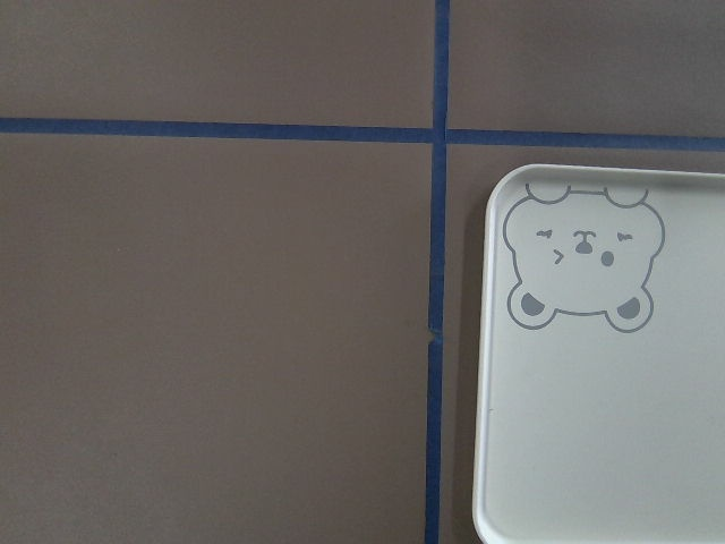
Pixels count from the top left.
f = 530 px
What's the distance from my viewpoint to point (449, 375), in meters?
Depth: 0.361 m.
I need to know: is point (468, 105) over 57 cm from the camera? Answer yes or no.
No
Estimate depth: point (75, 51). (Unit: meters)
Depth: 0.348 m.
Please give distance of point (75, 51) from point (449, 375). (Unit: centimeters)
Best guess: 33.1 cm.
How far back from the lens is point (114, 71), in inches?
It's 13.7 in away.
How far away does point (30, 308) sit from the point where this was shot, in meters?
Around 0.350 m.
